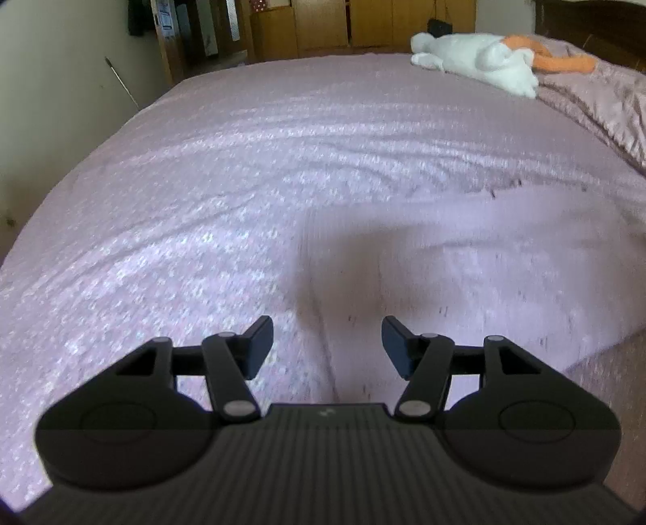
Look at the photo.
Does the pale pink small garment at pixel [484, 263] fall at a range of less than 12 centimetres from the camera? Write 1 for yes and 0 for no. 0
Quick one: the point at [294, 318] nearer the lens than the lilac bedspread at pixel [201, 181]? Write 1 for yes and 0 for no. 1
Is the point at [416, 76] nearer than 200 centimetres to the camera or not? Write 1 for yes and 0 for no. 1
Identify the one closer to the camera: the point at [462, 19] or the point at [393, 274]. The point at [393, 274]
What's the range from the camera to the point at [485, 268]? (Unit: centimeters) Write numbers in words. Twenty-six centimetres
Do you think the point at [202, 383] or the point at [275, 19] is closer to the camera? The point at [202, 383]
